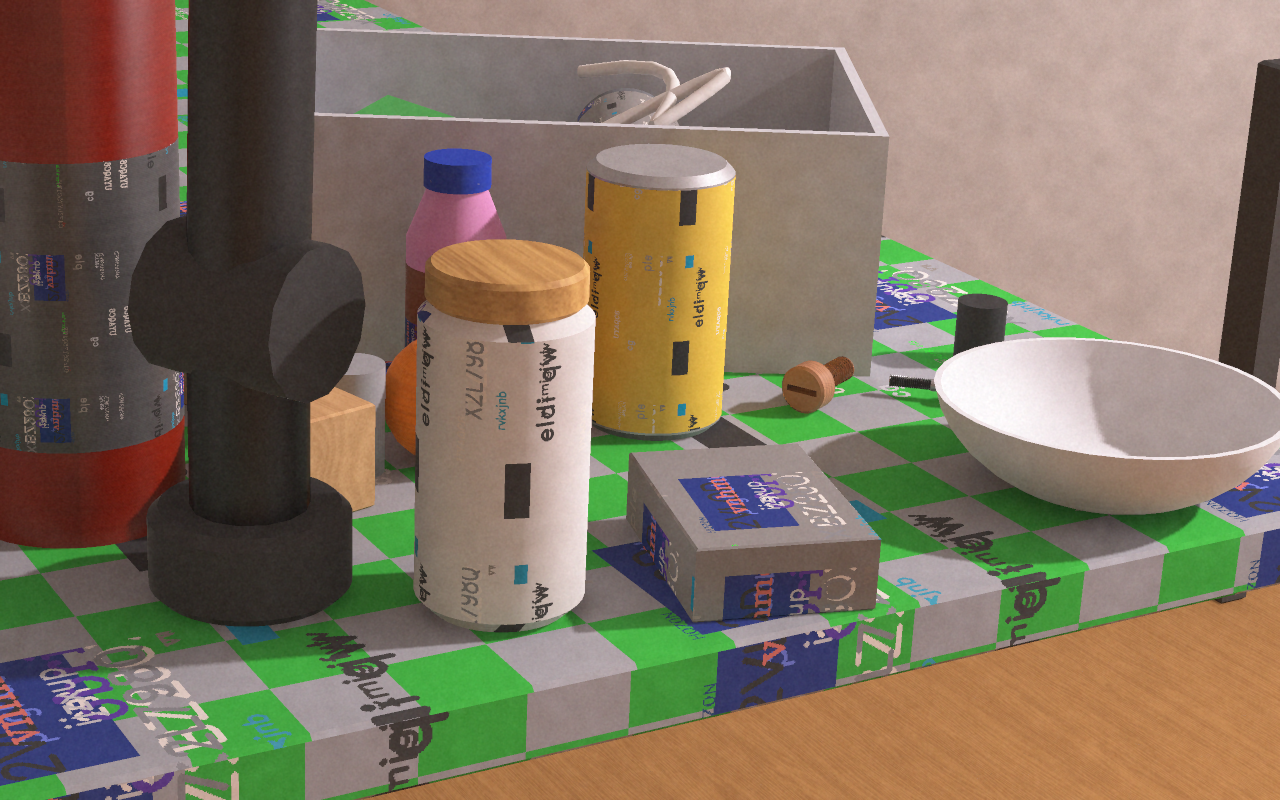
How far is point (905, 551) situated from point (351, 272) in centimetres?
25.9

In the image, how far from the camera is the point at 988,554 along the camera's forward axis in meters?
0.988

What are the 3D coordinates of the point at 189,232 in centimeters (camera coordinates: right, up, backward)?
(-16.1, 6.0, -86.9)

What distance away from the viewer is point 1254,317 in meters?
2.802

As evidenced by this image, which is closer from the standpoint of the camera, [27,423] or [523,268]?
[523,268]

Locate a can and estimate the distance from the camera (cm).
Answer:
[658,287], 106.3 cm

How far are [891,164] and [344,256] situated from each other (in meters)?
2.584

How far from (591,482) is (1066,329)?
0.341m

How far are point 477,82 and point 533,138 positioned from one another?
0.649 ft

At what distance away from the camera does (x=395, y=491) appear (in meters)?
1.023

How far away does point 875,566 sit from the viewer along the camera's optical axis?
92.6 cm

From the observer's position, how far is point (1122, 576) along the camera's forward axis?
3.260 feet

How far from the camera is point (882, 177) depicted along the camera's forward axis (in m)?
1.152

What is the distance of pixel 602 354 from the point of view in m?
1.083

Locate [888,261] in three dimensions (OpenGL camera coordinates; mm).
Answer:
(140, 78, -1373)

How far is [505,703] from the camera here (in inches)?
33.68
